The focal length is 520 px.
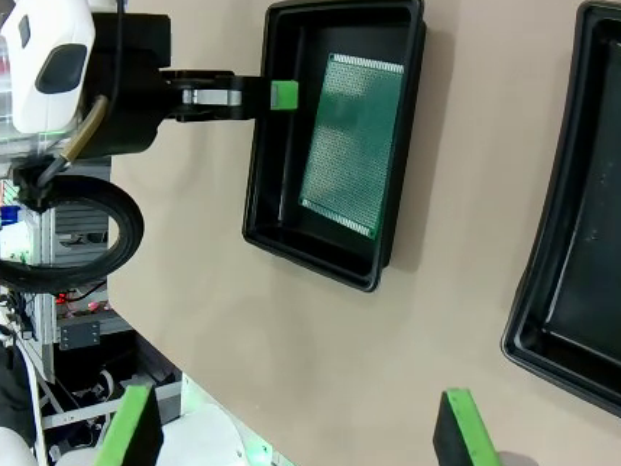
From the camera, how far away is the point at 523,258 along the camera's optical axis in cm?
28.1

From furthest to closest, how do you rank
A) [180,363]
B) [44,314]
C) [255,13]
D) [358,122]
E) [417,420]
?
[44,314], [180,363], [255,13], [358,122], [417,420]

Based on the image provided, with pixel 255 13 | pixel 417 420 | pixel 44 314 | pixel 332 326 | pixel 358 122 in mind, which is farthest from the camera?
pixel 44 314

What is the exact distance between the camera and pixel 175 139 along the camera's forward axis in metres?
0.542

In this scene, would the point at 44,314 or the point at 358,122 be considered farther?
the point at 44,314

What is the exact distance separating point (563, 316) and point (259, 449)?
0.545 metres

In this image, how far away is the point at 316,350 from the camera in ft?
1.341

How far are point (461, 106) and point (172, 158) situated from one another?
34.5cm

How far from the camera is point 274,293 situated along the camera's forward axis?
17.38 inches

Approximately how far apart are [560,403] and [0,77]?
35.7 cm

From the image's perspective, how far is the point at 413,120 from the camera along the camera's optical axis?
329 mm

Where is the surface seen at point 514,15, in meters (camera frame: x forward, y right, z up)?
(0.270, 0.120, 0.129)

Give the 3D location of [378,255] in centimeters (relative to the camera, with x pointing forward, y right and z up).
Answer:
(32.1, 4.3, -1.4)

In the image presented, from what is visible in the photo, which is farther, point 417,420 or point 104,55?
point 417,420

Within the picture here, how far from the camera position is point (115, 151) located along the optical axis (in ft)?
0.983

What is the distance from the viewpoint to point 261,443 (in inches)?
26.96

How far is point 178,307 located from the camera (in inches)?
22.13

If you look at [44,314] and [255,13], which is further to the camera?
[44,314]

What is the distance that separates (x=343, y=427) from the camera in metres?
0.390

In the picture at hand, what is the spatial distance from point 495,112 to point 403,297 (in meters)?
0.137

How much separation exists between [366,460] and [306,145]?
9.87 inches

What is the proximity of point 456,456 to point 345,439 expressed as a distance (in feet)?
0.984

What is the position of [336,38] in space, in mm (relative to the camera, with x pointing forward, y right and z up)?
(370, 20, 146)
